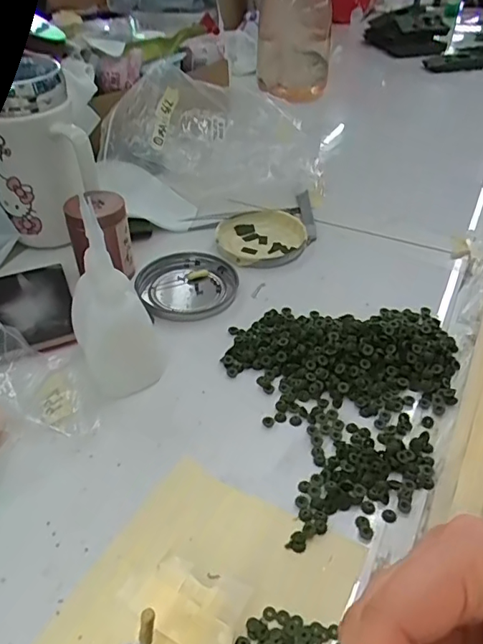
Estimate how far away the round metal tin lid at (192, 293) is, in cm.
41.5
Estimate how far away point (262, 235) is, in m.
0.457
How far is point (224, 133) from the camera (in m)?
0.481
